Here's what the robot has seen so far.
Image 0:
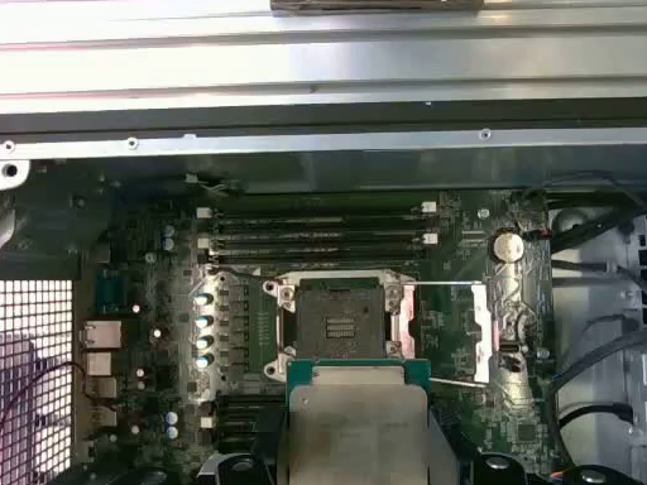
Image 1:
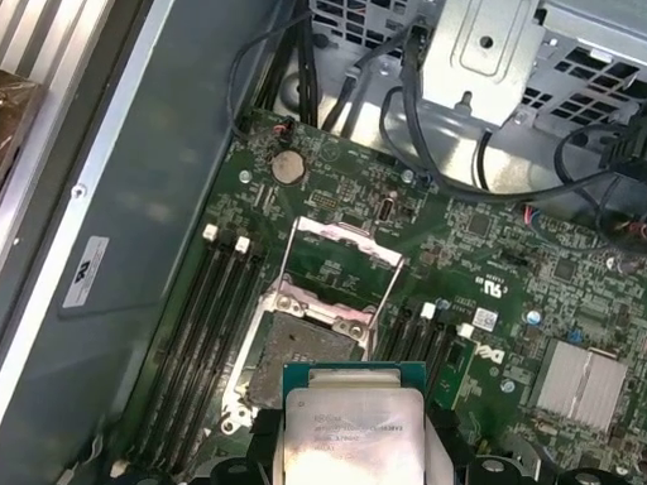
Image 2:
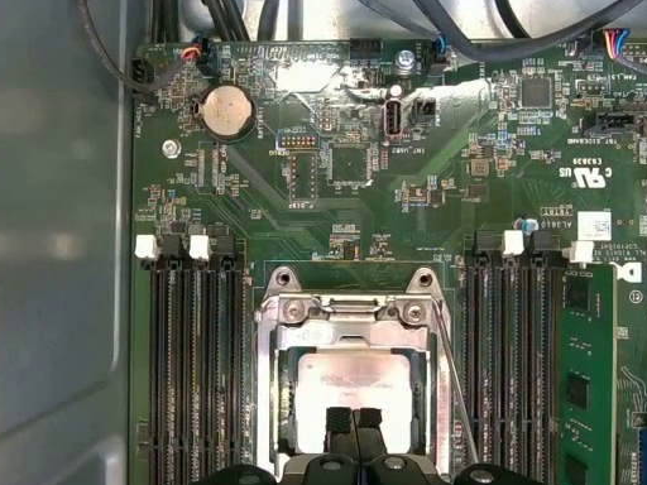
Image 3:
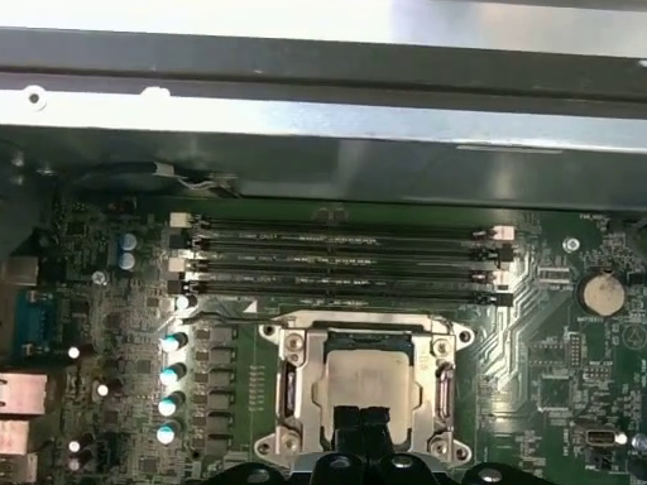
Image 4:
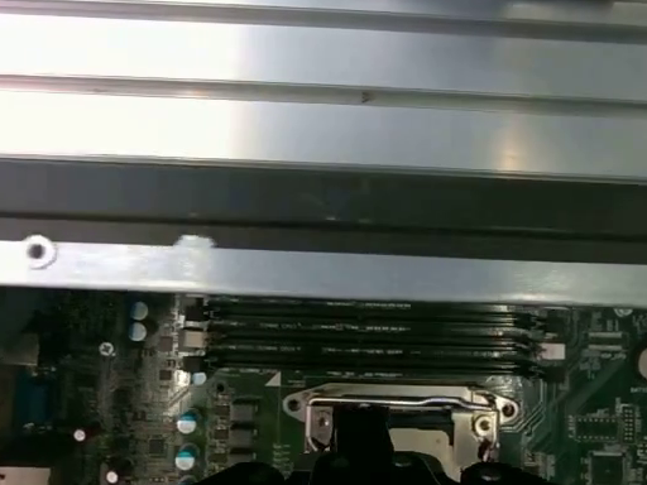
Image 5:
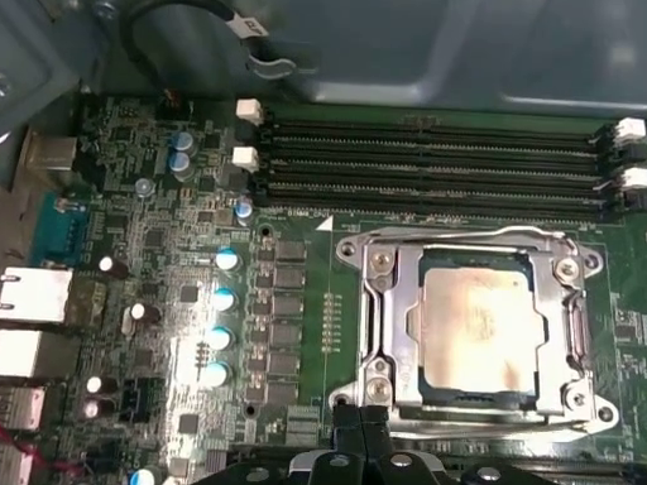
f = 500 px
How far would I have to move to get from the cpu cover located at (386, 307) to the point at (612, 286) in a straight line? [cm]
8.8 cm
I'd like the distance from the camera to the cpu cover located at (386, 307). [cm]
18.2 cm
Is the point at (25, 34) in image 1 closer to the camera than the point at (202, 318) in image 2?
no
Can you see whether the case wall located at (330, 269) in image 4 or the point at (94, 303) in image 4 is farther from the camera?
the point at (94, 303) in image 4
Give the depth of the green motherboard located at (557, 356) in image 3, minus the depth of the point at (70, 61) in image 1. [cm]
-10.3 cm
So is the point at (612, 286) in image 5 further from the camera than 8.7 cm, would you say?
yes
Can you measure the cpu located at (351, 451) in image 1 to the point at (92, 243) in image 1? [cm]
12.6 cm
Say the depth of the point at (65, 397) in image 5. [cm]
17.7 cm
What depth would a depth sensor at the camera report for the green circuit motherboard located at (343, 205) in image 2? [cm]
20.0 cm
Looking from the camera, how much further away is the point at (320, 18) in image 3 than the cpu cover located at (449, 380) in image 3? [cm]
4.1 cm
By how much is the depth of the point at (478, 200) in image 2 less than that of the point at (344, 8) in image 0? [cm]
17.4 cm
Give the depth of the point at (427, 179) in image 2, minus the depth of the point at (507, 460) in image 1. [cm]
8.5 cm
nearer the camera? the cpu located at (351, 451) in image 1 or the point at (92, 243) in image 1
the cpu located at (351, 451) in image 1
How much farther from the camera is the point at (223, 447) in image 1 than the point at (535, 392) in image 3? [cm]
6.1 cm
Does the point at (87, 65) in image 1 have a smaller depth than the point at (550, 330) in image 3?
yes
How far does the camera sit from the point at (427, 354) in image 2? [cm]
19.2 cm
